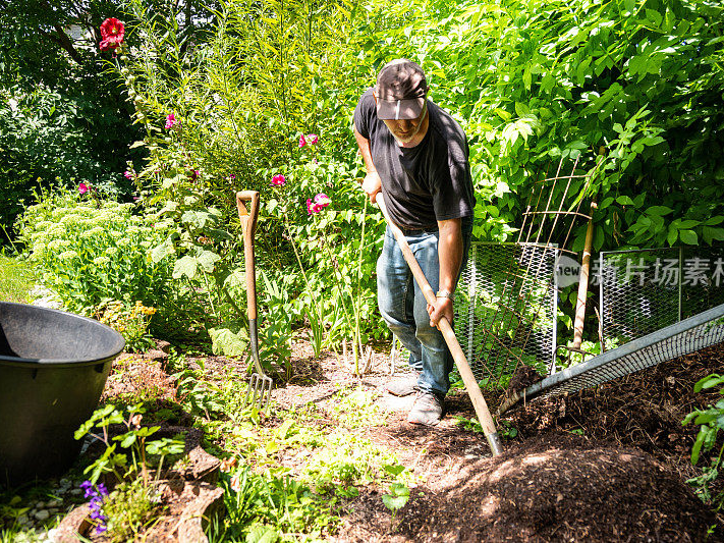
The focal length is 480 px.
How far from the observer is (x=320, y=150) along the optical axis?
3595mm

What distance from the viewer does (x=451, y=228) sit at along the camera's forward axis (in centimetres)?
219

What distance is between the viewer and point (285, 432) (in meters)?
2.37

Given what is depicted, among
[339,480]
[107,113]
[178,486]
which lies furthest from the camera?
[107,113]

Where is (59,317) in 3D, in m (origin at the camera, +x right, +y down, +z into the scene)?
(-1.31, 0.20, 2.09)

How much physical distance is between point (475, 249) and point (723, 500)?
176 centimetres

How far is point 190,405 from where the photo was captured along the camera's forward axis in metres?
2.48

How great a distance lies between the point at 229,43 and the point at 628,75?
3.24m

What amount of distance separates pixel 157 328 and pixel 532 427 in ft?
8.36

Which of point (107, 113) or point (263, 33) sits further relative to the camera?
point (107, 113)

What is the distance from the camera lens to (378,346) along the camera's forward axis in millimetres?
3711

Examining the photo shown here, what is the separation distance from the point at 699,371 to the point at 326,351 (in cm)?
237

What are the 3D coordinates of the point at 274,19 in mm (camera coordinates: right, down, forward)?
(-672, -1932, 3671)

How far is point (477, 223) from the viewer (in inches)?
111

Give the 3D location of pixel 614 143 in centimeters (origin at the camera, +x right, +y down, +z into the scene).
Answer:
(126, -64, 234)

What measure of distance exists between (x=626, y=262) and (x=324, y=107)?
227cm

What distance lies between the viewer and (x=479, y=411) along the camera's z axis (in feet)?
6.72

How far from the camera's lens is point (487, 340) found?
2922 millimetres

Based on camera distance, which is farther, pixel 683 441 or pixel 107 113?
pixel 107 113

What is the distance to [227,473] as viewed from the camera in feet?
6.34

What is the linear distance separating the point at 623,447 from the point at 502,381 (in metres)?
0.92

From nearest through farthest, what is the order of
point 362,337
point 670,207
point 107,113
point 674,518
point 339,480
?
point 674,518 → point 339,480 → point 670,207 → point 362,337 → point 107,113

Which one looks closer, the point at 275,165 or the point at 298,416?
the point at 298,416
